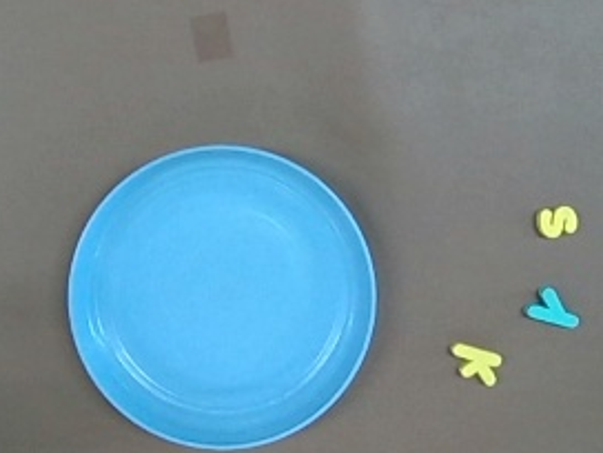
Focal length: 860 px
Prompt: Give me the range from the camera to the spot at pixel [431, 3].
Response: Approx. 56.3 cm

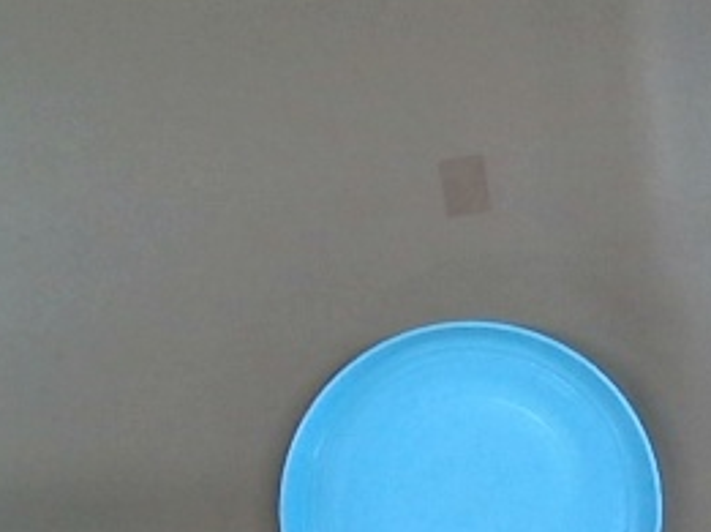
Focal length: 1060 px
Prompt: Give me the range from the camera to the spot at pixel [77, 23].
Response: Approx. 58.8 cm

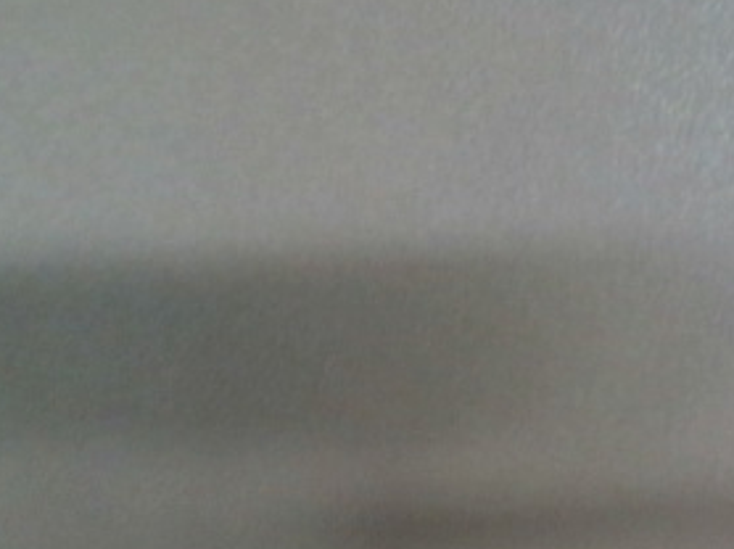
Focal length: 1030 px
Prompt: Give me the range from the camera to the spot at pixel [323, 141].
Response: Approx. 16.0 cm

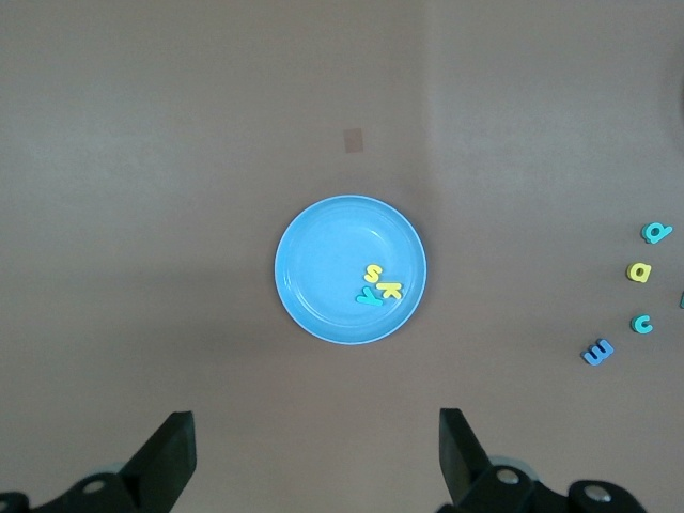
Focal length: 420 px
Prompt: Give me the range from the camera to the spot at pixel [110, 455].
Response: Approx. 61.2 cm

